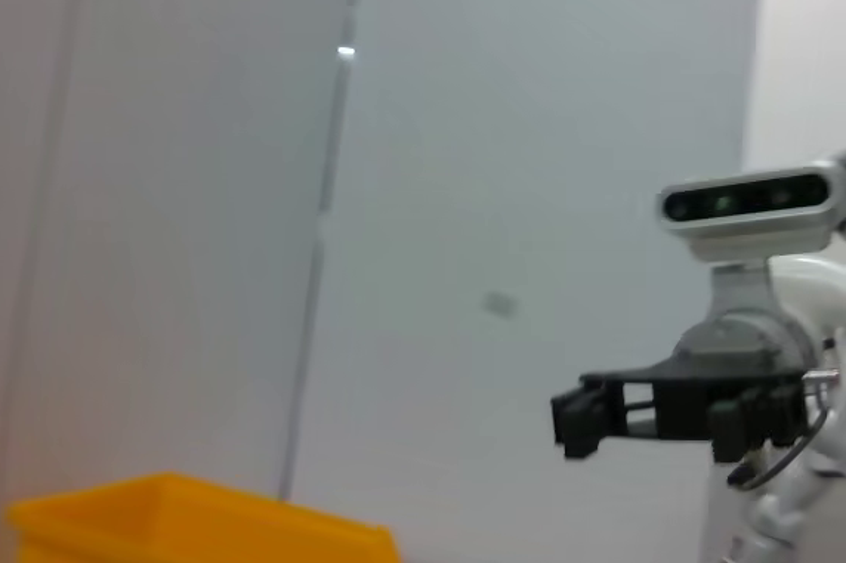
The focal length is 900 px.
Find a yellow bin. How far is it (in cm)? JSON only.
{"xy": [158, 523], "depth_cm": 63.0}
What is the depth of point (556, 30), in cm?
90.5
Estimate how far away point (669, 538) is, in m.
0.82
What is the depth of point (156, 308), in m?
0.70
